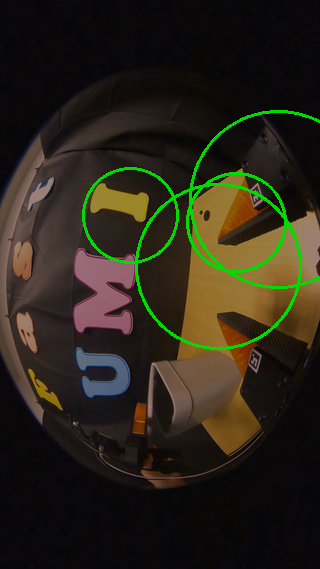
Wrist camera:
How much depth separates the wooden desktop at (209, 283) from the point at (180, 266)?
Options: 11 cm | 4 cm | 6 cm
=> 11 cm
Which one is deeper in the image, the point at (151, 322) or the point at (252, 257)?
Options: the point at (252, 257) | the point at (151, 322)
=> the point at (151, 322)
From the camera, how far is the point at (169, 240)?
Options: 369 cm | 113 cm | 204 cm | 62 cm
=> 62 cm
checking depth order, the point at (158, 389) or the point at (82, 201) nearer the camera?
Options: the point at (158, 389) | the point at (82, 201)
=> the point at (158, 389)
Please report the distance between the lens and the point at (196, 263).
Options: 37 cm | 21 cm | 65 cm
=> 65 cm
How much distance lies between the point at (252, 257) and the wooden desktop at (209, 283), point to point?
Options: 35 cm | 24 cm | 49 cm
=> 24 cm
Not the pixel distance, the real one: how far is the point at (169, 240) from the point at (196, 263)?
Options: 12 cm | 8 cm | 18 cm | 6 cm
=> 18 cm
